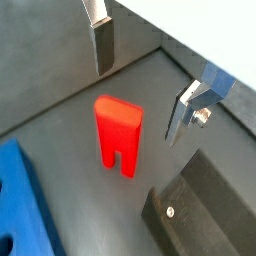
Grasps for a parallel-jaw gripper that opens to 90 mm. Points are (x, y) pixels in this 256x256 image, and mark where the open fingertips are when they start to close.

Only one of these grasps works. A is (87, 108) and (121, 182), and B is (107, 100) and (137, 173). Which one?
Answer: B

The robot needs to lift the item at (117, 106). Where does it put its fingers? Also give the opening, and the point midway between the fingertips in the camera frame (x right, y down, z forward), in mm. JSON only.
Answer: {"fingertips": [[87, 134], [149, 132]], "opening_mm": 76, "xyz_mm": [-7, 4, 191]}

